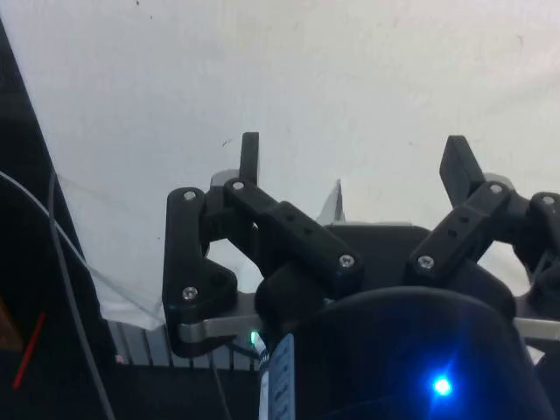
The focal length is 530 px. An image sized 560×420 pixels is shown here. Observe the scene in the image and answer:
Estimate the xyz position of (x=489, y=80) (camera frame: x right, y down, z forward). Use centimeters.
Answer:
(22.7, -15.2, 58.7)

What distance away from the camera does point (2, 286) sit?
134.8 cm

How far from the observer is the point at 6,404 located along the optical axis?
1.30 meters

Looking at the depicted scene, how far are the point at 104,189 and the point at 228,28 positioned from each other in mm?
302

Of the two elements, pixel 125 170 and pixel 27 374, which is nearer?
pixel 125 170

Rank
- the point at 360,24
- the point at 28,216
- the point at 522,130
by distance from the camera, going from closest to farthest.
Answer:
the point at 360,24 < the point at 522,130 < the point at 28,216

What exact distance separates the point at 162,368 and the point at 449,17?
108.8cm

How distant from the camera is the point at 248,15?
21.46 inches

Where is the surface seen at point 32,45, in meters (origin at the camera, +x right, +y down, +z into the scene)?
(-0.269, -0.189, 0.581)

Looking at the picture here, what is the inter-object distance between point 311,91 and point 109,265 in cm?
45.2

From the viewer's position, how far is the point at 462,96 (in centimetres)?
60.3

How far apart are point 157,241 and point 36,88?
27.6 cm

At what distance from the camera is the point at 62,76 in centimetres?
60.7

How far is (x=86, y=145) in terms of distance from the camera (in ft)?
2.23

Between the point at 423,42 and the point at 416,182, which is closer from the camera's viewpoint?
the point at 423,42

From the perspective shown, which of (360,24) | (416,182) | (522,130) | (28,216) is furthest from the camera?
(28,216)

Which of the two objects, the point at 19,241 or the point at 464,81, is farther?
the point at 19,241

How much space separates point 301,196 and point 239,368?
669mm

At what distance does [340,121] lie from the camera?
0.63 meters

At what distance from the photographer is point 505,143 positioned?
64.6 centimetres

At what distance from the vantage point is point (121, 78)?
605 millimetres

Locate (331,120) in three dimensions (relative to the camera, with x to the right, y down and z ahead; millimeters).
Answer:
(59, -118, 633)

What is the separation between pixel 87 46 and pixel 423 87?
370 mm
